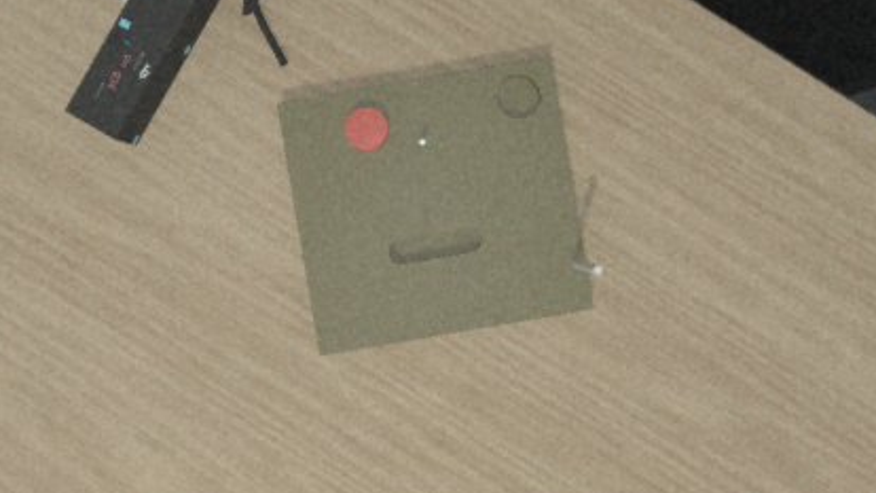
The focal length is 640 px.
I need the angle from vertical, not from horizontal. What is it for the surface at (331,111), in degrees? 90
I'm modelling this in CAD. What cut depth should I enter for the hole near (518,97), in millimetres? 8
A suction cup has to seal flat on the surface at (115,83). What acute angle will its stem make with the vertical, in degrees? 0
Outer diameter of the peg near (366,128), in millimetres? 33
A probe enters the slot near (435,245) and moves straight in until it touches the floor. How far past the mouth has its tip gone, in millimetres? 9
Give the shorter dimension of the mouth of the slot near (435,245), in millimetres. 20
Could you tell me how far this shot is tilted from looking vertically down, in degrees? 2
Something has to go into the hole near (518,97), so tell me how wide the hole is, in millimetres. 34
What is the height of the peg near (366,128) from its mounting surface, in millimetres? 10
